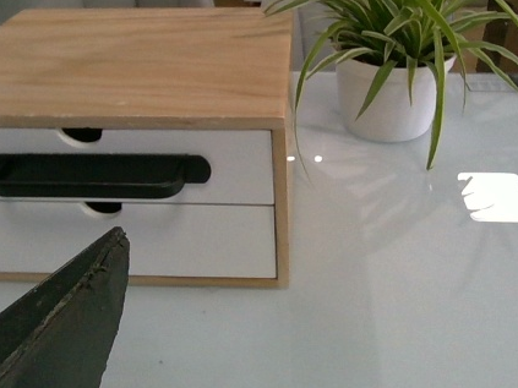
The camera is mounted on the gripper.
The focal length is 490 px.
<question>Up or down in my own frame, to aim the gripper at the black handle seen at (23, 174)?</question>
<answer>down</answer>
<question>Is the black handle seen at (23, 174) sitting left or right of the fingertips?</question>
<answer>left</answer>
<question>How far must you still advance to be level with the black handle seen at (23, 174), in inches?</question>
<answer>10in</answer>
